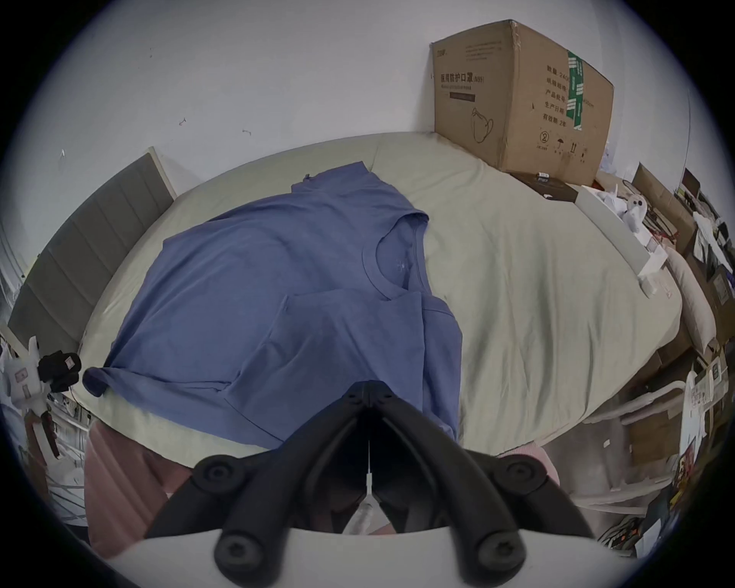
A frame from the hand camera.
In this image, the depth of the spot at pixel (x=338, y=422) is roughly 7cm.
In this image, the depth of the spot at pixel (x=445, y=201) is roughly 38cm.
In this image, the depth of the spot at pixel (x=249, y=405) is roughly 17cm.
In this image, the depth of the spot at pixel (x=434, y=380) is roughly 17cm.
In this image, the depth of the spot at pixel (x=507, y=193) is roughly 40cm.
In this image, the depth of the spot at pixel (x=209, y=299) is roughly 28cm.
